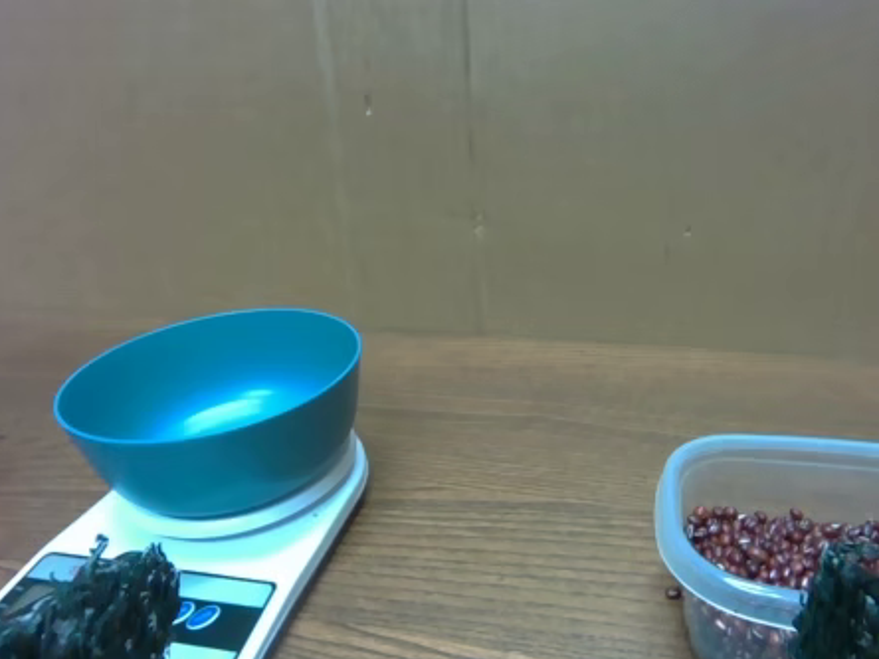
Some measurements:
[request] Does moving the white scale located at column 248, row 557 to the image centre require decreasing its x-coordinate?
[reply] no
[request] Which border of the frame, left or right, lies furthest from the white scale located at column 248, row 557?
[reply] right
